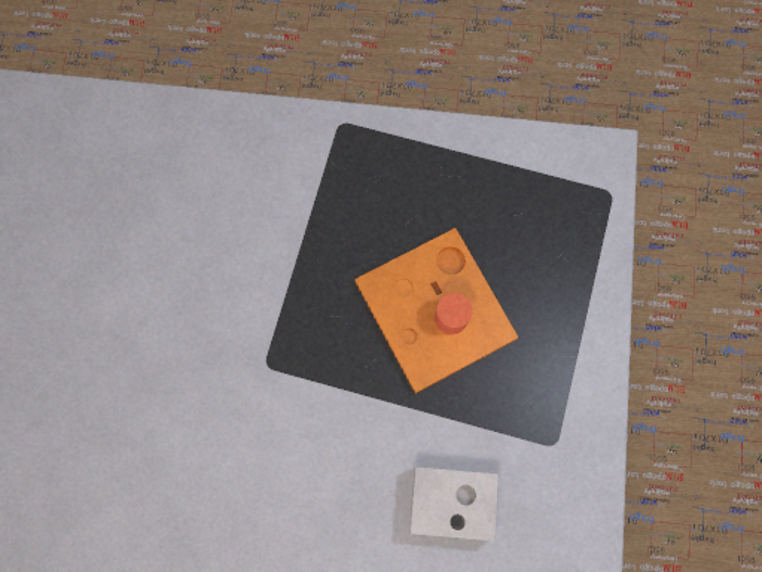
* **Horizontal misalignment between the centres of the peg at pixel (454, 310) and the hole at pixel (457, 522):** 9.0 in
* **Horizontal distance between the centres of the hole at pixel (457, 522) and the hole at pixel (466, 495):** 1.2 in
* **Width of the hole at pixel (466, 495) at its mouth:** 0.9 in
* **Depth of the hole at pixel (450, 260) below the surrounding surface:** 0.5 in
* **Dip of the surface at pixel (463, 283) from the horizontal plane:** 0°
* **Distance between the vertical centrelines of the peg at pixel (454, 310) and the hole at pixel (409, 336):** 2.1 in
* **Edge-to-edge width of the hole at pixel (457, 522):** 0.7 in
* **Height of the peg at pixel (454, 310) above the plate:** 1.7 in
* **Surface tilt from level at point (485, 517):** 0°
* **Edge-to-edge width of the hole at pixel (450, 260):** 1.4 in
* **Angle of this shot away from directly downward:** 13°
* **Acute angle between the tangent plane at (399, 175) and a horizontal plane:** 0°
